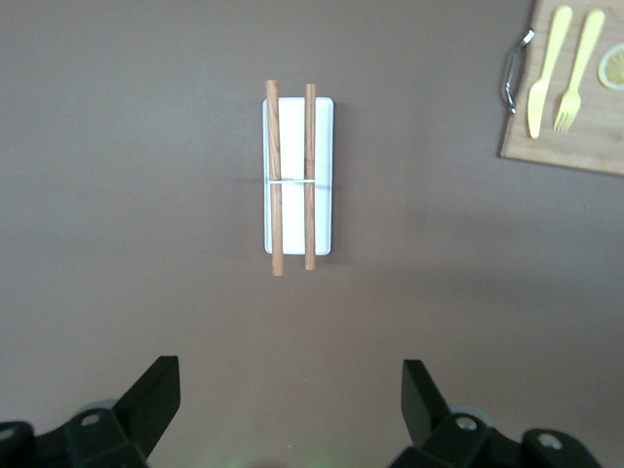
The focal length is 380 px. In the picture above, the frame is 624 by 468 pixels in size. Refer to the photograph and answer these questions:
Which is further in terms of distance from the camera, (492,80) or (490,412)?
(490,412)

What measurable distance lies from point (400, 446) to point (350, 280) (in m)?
0.318

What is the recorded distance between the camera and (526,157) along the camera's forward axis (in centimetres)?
55.9

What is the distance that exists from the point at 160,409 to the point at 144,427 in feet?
0.039

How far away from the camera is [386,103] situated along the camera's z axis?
56.7cm

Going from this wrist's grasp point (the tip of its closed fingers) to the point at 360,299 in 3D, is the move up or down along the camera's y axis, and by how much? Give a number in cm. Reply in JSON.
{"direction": "down", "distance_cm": 3.9}

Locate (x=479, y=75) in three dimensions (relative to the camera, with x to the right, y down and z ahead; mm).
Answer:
(242, -240, 553)

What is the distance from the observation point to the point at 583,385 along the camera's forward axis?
625 millimetres

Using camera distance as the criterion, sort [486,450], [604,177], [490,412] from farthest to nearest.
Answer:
1. [490,412]
2. [604,177]
3. [486,450]

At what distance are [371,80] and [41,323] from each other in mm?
697

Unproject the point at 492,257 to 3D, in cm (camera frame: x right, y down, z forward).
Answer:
(28.3, 3.1, 59.8)

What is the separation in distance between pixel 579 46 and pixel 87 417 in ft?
2.238

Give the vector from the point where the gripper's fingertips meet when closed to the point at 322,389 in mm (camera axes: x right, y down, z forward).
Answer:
(23, 201, 491)

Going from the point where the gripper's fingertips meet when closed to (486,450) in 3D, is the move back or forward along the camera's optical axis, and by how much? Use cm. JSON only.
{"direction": "back", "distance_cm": 6.3}

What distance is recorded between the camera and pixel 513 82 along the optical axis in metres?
0.549

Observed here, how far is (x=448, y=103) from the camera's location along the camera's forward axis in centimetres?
56.2

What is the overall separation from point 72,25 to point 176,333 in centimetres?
51.4

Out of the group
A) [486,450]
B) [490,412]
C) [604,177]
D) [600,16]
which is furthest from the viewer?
[490,412]

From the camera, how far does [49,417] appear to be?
2.290 feet

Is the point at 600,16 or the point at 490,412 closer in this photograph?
the point at 600,16

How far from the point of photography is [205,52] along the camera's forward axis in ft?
1.865

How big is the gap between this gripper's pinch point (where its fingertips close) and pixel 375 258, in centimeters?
45.9

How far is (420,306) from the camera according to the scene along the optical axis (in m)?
0.619

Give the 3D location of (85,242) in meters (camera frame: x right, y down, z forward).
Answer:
(-0.388, 0.007, 0.633)

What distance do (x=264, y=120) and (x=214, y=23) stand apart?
159 mm

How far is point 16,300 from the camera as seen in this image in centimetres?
65.9

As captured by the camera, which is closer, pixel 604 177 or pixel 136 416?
pixel 136 416
